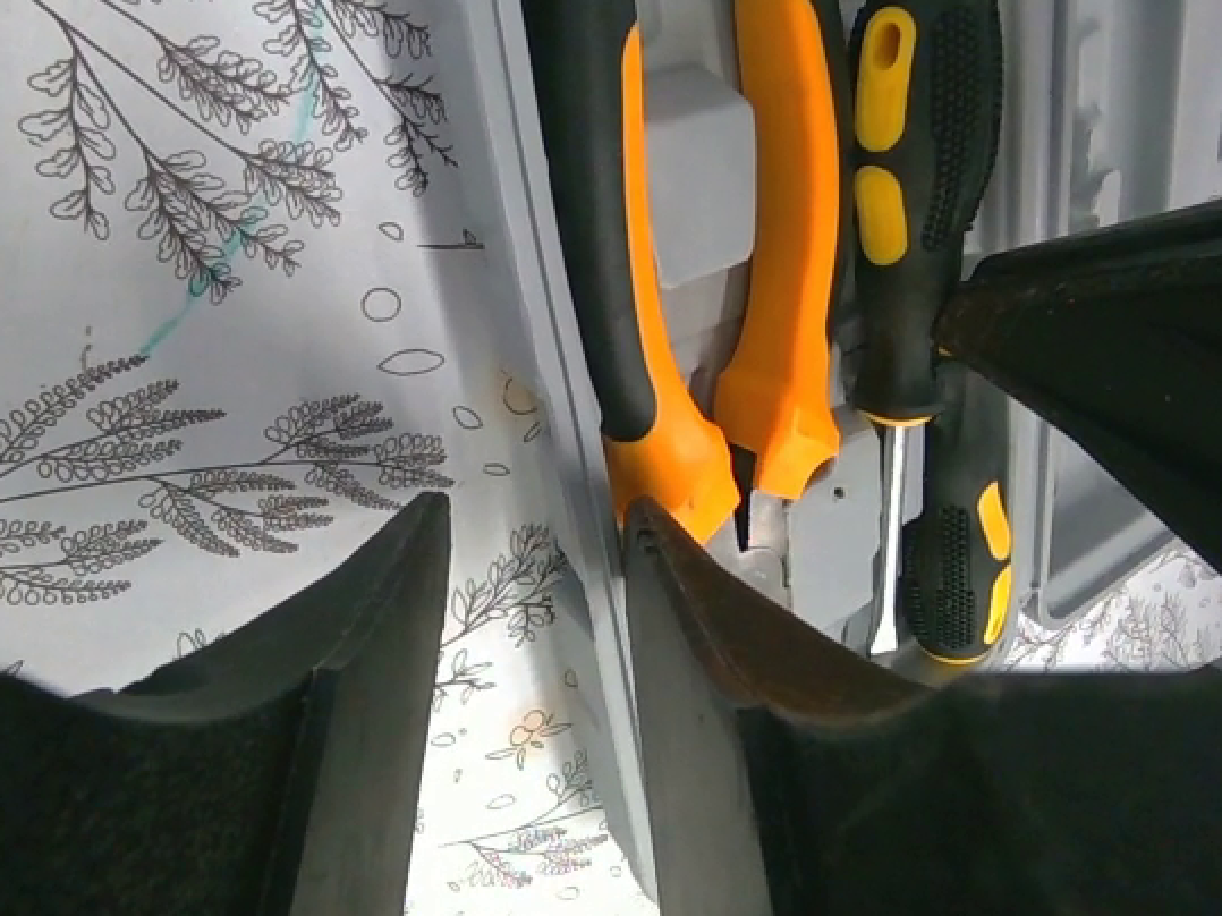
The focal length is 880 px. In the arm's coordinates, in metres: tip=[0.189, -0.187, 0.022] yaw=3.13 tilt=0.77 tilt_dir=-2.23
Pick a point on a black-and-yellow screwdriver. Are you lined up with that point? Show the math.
Black-and-yellow screwdriver: at (928, 37)
Where the gripper would land if lowered straight down: (492, 484)
Gap right in the picture ~ 0.064 m
Gap up in the picture ~ 0.078 m
Picture right, in the arm's axes = (cos(yaw), sin(yaw)) = (cos(3.13), sin(3.13)) = (-1.000, 0.012)
Picture up, in the arm's axes = (-sin(yaw), cos(yaw)) = (-0.012, -1.000)
Move = gap right * picture right + gap up * picture up = 0.064 * (-1.000, 0.012) + 0.078 * (-0.012, -1.000) = (-0.065, -0.077) m
Target = tip + move = (0.189, -0.187) + (-0.065, -0.077) = (0.124, -0.264) m
Distance to move = sqrt((-0.065)**2 + (-0.077)**2) = 0.101 m
Lined up (within 0.02 m)? 0.101 >= 0.02, so no
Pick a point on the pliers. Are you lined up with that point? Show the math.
Pliers: at (771, 434)
Where the gripper would land if lowered straight down: (492, 484)
Gap right in the picture ~ 0.046 m
Gap up in the picture ~ 0.009 m
Picture right, in the arm's axes = (cos(yaw), sin(yaw)) = (cos(3.13), sin(3.13)) = (-1.000, 0.012)
Picture up, in the arm's axes = (-sin(yaw), cos(yaw)) = (-0.012, -1.000)
Move = gap right * picture right + gap up * picture up = 0.046 * (-1.000, 0.012) + 0.009 * (-0.012, -1.000) = (-0.046, -0.008) m
Target = tip + move = (0.189, -0.187) + (-0.046, -0.008) = (0.143, -0.195) m
Distance to move = sqrt((-0.046)**2 + (-0.008)**2) = 0.047 m
Lined up (within 0.02 m)? 0.047 >= 0.02, so no
